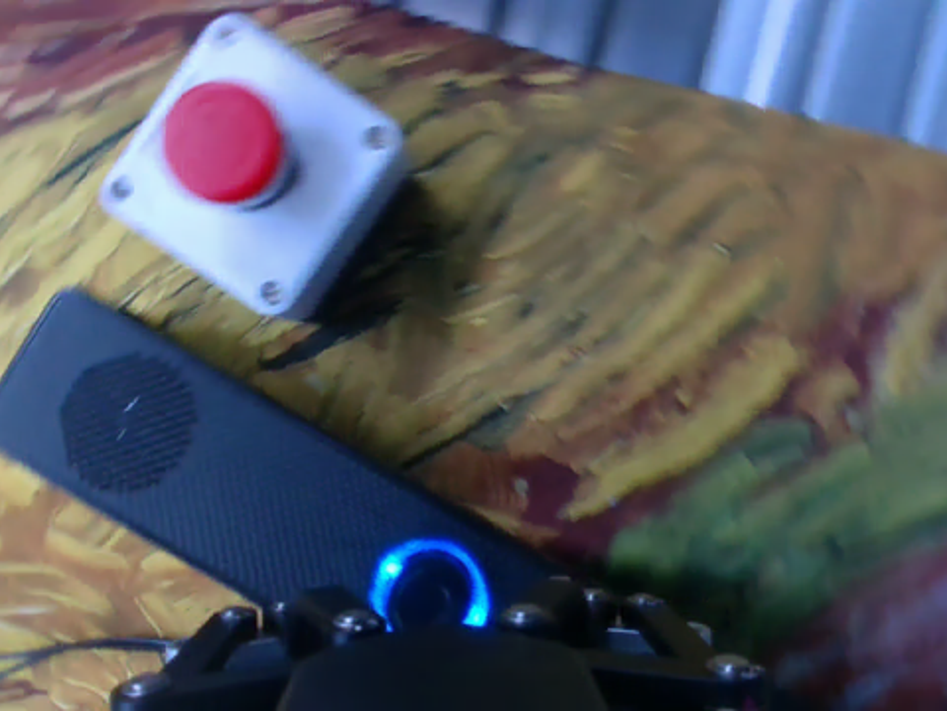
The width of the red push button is 3.2 cm.
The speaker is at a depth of 28.7 cm.
